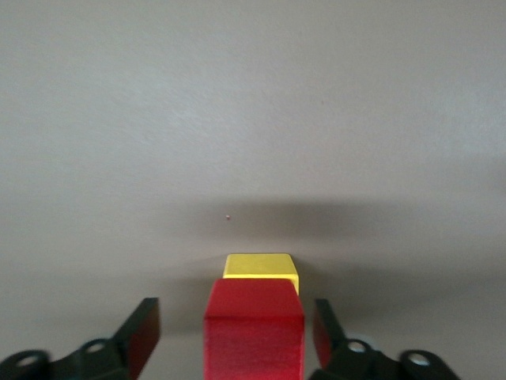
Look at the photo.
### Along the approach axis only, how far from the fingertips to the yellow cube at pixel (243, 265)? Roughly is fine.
about 5 cm

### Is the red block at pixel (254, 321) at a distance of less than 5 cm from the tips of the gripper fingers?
yes

